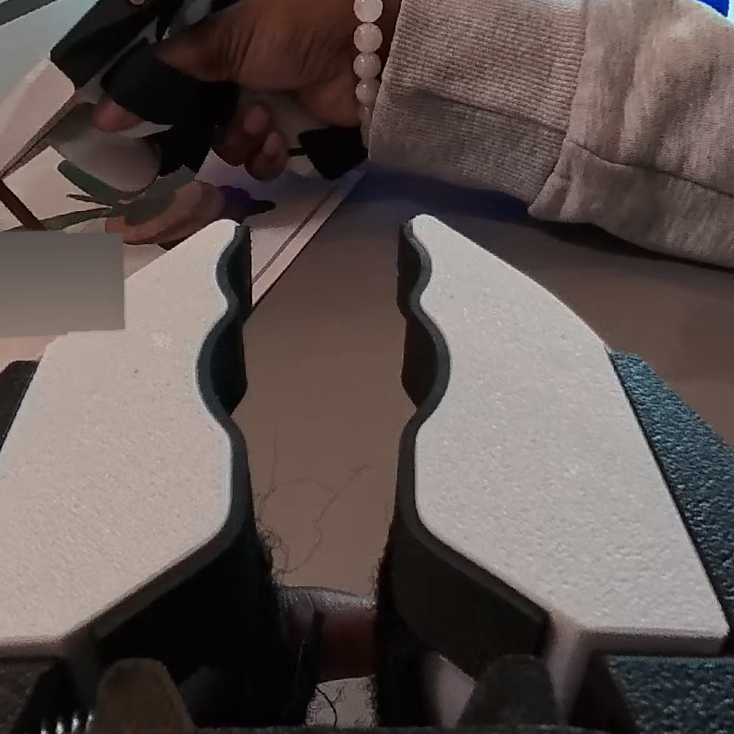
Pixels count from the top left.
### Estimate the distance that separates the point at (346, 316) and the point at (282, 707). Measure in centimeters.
13.6 centimeters

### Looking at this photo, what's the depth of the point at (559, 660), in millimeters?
68 millimeters

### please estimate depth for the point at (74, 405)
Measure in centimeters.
8.7 centimeters

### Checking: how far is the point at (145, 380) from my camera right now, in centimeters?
9.0 centimeters

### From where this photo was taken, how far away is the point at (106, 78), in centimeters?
25.5 centimeters

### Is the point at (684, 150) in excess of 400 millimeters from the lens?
No

